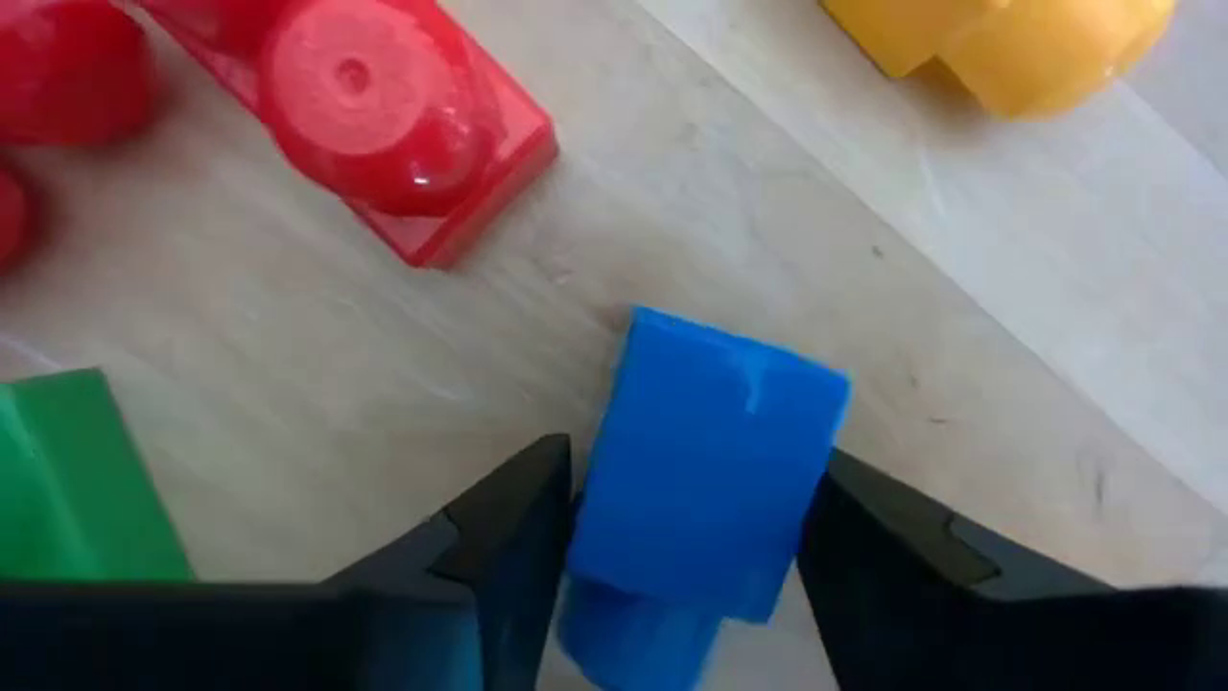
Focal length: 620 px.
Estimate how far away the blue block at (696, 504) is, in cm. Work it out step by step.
True span ≈ 3.8 cm
Endpoints: (667, 603), (747, 338)
Span in pixels = √((747 − 667)² + (603 − 338)²) = 277 px
Depth = focal length × true span ÷ span in pixels = 620 × 3.8 ÷ 277 = 8.5 cm
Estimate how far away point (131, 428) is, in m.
0.113
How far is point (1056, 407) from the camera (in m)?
0.116
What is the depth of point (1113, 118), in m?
0.110
